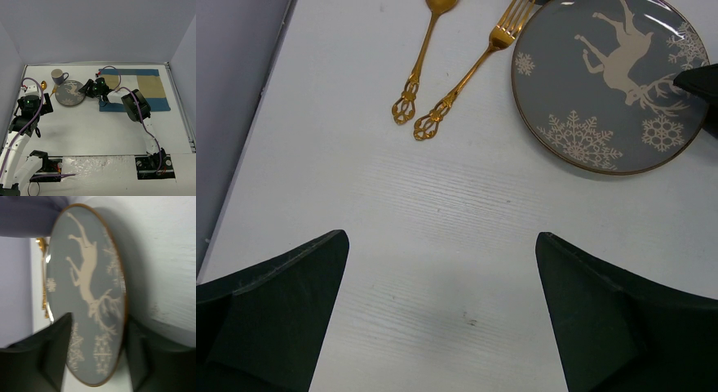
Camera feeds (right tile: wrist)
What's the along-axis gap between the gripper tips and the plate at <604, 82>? 24.1 cm
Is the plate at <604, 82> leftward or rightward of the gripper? right
